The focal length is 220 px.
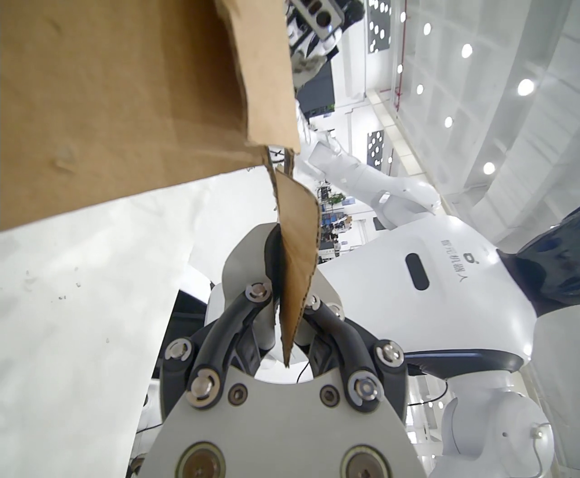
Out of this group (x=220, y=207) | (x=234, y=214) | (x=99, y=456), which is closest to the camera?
(x=99, y=456)

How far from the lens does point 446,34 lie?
13.263 ft

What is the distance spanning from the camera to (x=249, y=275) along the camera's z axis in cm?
10.3

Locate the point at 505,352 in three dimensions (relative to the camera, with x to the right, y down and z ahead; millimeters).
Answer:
(322, 156, 286)

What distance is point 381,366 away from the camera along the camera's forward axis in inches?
2.71

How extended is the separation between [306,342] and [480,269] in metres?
0.374

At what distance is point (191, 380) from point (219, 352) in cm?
1.1

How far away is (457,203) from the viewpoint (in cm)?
529.5

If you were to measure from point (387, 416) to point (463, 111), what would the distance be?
6.435 m

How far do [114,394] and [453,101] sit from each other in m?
6.723

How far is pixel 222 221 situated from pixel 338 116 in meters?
6.011

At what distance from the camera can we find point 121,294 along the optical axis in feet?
0.928

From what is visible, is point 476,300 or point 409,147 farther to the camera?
point 409,147

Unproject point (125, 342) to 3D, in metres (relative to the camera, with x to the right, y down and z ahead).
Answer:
(-0.208, 0.130, 0.277)

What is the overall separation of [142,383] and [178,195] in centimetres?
32.0

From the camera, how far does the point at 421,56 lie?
499.3cm

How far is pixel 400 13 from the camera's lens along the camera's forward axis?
4.880m

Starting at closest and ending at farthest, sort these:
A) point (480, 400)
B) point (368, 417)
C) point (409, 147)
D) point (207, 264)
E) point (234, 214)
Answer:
point (368, 417) < point (480, 400) < point (207, 264) < point (234, 214) < point (409, 147)

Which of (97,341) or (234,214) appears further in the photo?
(234,214)

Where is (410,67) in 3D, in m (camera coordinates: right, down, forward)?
(3.451, -4.766, 5.498)

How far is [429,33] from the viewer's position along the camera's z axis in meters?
4.484

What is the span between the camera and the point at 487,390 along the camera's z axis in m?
0.299

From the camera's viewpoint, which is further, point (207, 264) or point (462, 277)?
point (207, 264)
